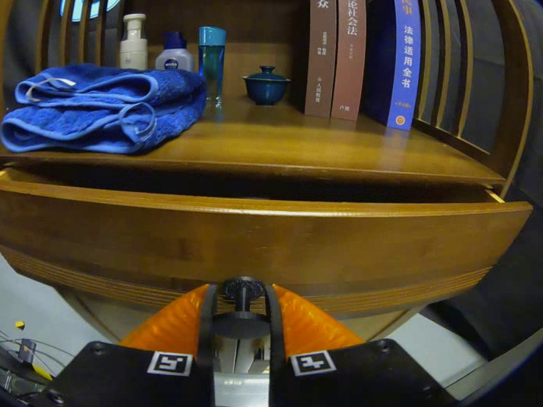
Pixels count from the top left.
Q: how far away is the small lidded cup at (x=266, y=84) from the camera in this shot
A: About 33.1 cm
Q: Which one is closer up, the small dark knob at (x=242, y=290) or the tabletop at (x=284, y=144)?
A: The small dark knob
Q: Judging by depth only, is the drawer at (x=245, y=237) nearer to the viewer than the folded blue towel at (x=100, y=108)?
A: Yes
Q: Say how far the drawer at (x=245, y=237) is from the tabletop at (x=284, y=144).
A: About 11.1 cm
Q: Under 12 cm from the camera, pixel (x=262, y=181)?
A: No
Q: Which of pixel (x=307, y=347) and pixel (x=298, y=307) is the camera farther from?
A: Pixel (x=298, y=307)
